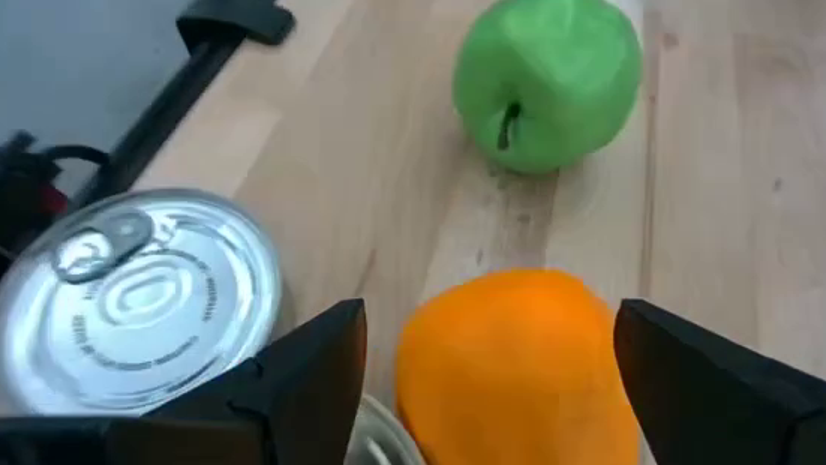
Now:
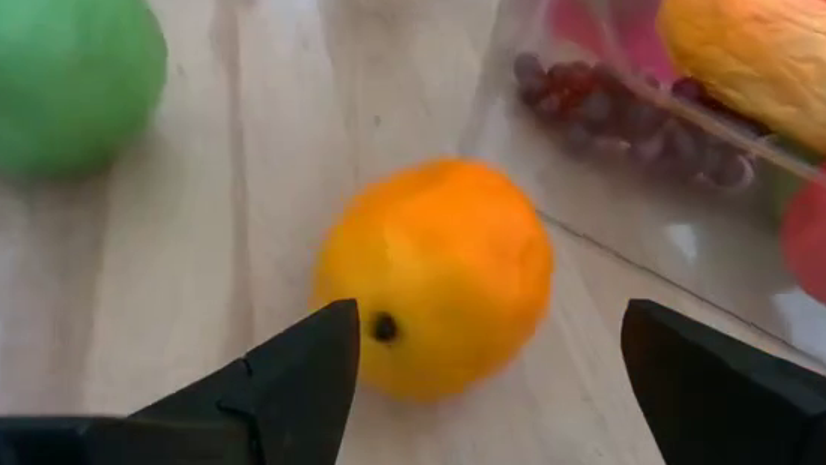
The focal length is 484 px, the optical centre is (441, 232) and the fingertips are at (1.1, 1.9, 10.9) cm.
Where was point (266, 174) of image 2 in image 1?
[670, 212]
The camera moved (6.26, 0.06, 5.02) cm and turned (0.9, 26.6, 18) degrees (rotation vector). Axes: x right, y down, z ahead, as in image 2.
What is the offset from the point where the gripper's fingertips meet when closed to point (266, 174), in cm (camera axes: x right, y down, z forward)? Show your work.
Match in image 1: (670, 212)
Lens distortion: small
Corrected for the turn = (670, 212) rotated by (-0.9, -26.6, -18) degrees = (419, 191)
Parallax in x = 419 - 266 = 153 px
Pixels from centre = 419 - 441 = -22 px
Depth = (focal length · move right - pixels from centre · move ahead) / parallax = (484 · 6.26 - (-22) · 5.02) / 153 = (3029.84 - (-110.44)) / 153 = 3140.28 / 153 = 20.5 cm
Right of the camera = (x - centre x) · depth / focal length = (266 - 441) · 20.5 / 484 = -7.4 cm
Down from the camera = (y - centre y) · depth / focal length = (174 - 232) · 20.5 / 484 = -2.5 cm
From the fingertips = (right, down, depth) - fingertips = (-7.4, -2.5, 20.5) - (1.1, 1.9, 10.9) = (-8.5, -4.4, 9.6) cm
If I closed now, would that point be between the fingertips? no
